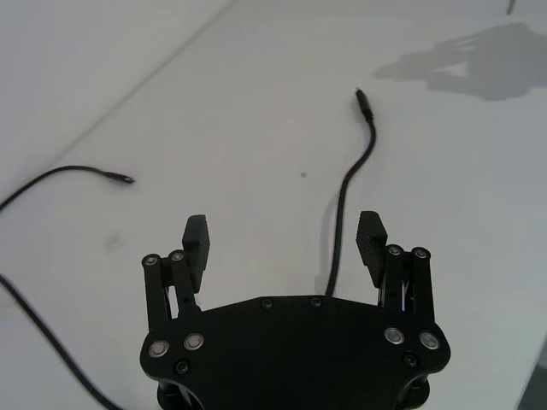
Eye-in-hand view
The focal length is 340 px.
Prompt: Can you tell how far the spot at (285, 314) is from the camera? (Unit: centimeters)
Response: 10.9

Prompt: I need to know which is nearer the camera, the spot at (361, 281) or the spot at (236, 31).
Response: spot at (361, 281)

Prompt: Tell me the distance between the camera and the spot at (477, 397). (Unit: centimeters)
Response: 17.7

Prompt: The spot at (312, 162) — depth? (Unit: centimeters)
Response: 30.1

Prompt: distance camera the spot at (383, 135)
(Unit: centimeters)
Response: 29.1

